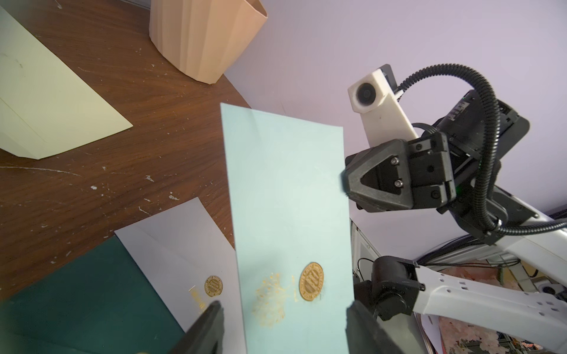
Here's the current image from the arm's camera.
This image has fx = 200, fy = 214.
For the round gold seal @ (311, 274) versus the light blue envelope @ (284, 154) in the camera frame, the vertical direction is down.
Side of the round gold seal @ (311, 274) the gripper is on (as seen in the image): left
